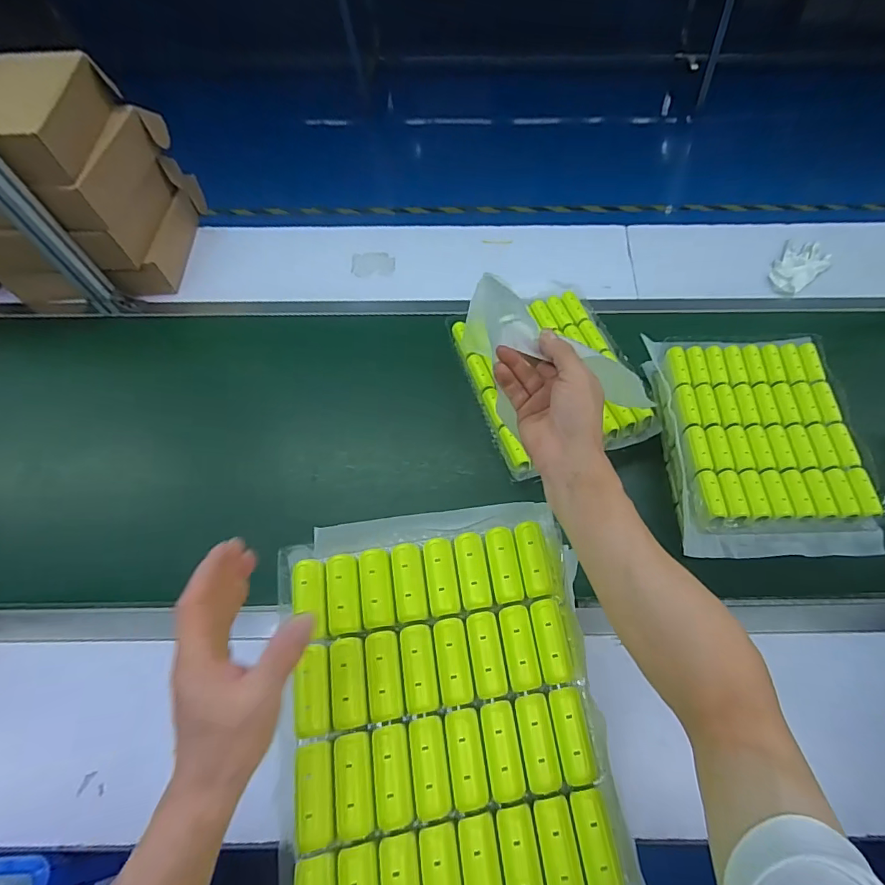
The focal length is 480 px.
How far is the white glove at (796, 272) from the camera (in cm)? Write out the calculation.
Opposite edges: (816, 243), (776, 294)
Physical size ≈ 14.4 cm
Apparent size = √((816 − 776)² + (294 − 243)²) = 65 px
Depth = focal length × physical size / apparent size = 480 × 14.4 / 65 = 106.3 cm
